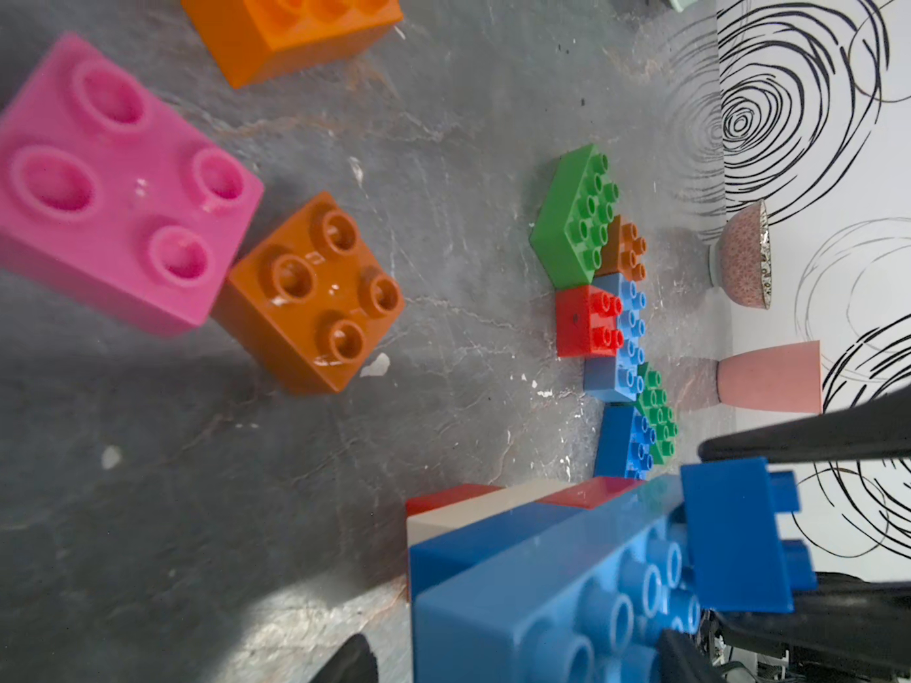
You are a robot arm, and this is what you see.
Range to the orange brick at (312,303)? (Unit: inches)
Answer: 3.8 in
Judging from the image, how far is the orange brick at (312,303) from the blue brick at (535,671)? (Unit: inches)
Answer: 3.2 in
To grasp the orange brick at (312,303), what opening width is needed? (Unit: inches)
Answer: 1.4 in
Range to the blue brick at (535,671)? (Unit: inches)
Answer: 2.3 in
